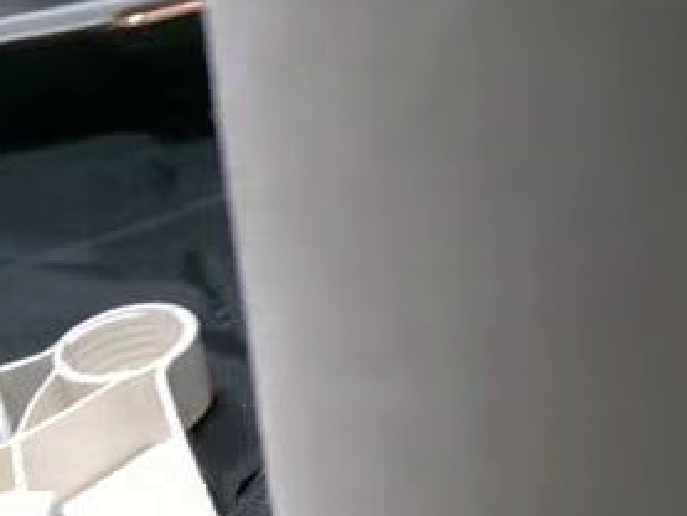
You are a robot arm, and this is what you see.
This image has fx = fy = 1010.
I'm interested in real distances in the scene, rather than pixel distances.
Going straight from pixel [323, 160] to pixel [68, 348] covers twelve inches.
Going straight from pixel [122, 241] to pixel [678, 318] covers seventeen inches.
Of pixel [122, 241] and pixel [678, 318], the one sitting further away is pixel [122, 241].
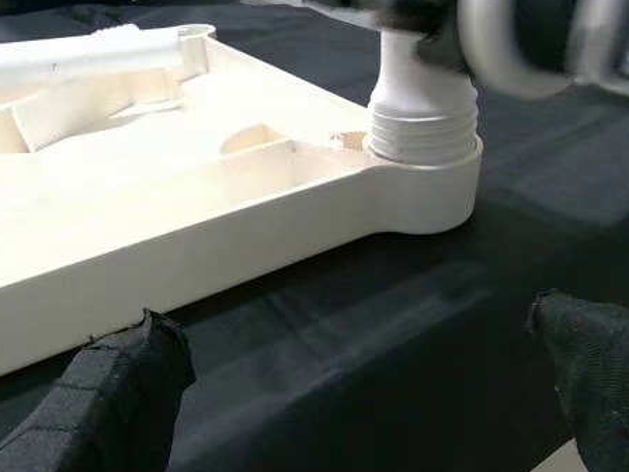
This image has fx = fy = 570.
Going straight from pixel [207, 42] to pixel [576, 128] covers ten inches.
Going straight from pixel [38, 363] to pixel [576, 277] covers nine inches.
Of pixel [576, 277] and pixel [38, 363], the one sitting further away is pixel [576, 277].
